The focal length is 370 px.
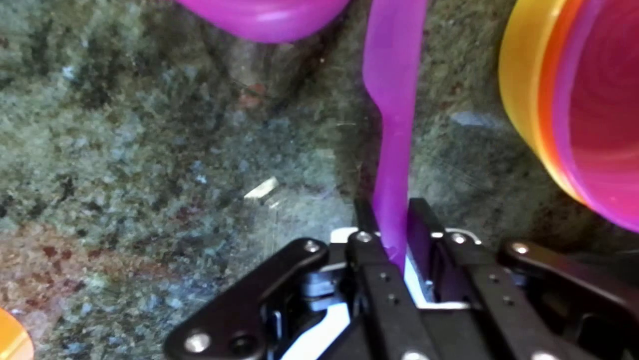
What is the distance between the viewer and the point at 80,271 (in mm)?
189

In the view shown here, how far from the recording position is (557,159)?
0.398 feet

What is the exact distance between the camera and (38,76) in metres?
0.149

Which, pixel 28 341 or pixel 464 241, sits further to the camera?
pixel 28 341

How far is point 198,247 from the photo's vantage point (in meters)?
0.189

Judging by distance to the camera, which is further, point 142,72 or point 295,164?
point 295,164

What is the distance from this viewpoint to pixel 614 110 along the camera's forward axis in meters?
0.156

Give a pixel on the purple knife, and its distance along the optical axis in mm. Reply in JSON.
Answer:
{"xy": [398, 129], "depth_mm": 159}

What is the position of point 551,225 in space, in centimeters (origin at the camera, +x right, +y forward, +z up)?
(12.6, 20.2, -2.4)

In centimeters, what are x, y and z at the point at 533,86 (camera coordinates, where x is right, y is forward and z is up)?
(6.9, 12.0, 3.1)

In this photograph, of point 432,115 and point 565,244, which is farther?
point 565,244

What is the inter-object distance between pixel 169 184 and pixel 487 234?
168 mm

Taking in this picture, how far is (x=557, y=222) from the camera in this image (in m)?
0.201

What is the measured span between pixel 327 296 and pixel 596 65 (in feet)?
0.465

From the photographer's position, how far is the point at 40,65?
147 millimetres

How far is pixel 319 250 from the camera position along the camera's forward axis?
0.117 meters

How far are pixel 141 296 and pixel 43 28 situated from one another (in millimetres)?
135

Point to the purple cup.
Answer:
(264,17)

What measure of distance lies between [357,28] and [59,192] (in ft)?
0.504
